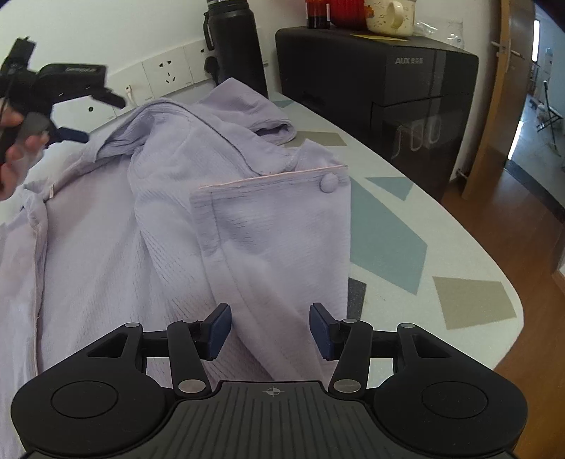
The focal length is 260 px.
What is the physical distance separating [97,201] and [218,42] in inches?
13.25

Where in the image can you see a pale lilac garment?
[170,219]

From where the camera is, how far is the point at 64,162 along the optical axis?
41.9cm

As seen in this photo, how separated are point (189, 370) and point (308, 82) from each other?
19.23 inches

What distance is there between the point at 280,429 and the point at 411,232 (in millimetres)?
236

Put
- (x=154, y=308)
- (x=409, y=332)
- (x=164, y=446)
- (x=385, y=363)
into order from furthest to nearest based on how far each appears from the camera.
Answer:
(x=154, y=308), (x=385, y=363), (x=409, y=332), (x=164, y=446)

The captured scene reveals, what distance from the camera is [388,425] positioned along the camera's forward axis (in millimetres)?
41

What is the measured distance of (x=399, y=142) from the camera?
0.368 metres

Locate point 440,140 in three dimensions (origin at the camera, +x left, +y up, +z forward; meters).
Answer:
(-0.335, 0.201, 0.418)

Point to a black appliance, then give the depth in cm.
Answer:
[374,92], 29.4 cm

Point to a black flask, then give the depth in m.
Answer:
[233,46], 0.364 m

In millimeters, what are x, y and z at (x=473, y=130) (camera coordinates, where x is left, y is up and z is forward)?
(-1043, 574, 973)

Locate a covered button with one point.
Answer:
[329, 184]

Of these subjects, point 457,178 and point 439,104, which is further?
point 457,178

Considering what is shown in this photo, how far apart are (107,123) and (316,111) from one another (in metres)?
0.421

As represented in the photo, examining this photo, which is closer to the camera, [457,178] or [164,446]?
[164,446]

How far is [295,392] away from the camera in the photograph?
0.055 meters

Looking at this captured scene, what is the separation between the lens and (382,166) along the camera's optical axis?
29.8 cm

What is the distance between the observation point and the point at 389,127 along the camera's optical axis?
33.2 centimetres

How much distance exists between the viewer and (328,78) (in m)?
0.360

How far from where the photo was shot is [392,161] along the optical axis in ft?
1.299
